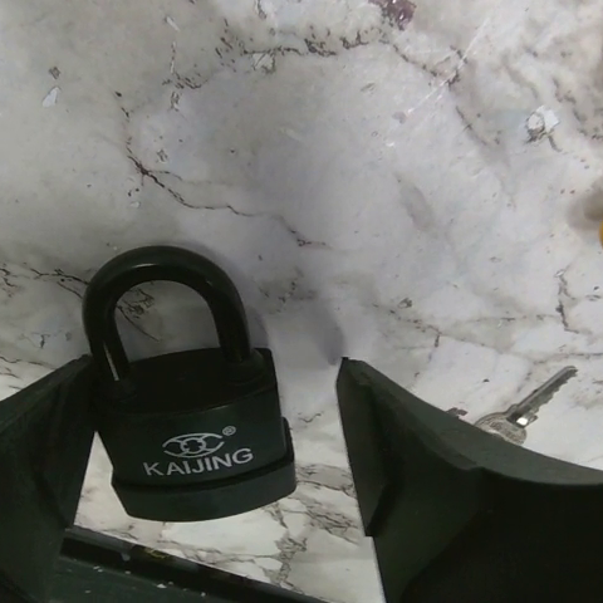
Determine whether the key at (509, 423) lies to the left or right of the gripper fingers in image coordinates. right
Which direction, right or left, gets the key at (509, 423) over to the black padlock at (194, 430)? left
